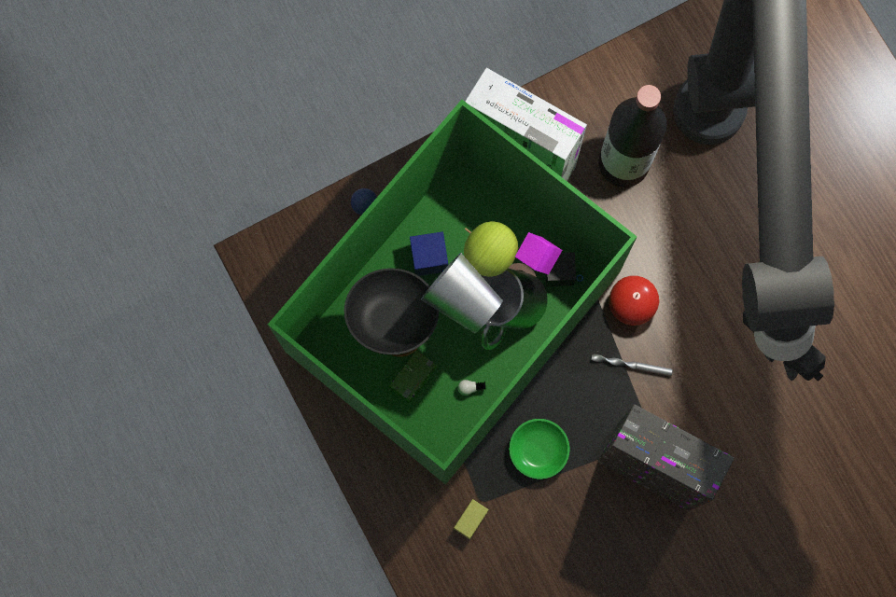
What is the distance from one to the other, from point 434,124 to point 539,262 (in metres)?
1.033

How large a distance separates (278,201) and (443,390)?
904mm

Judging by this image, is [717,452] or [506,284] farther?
[506,284]

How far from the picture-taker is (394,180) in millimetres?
2066

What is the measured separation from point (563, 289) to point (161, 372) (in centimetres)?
100.0

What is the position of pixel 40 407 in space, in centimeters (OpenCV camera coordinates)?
(-77.0, 20.5, 293.1)

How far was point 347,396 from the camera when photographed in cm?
211.0

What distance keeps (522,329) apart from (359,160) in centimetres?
88.6

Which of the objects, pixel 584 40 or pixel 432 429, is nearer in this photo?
pixel 432 429

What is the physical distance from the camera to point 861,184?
2.290 m

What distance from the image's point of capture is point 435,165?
2.206 m

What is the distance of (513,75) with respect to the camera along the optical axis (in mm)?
3059

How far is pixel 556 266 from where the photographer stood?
2223 mm

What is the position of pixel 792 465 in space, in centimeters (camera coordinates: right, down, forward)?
(49.1, 23.8, 220.7)

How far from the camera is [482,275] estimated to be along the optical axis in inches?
84.54

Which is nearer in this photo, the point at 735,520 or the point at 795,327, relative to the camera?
the point at 795,327

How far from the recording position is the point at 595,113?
7.591 feet
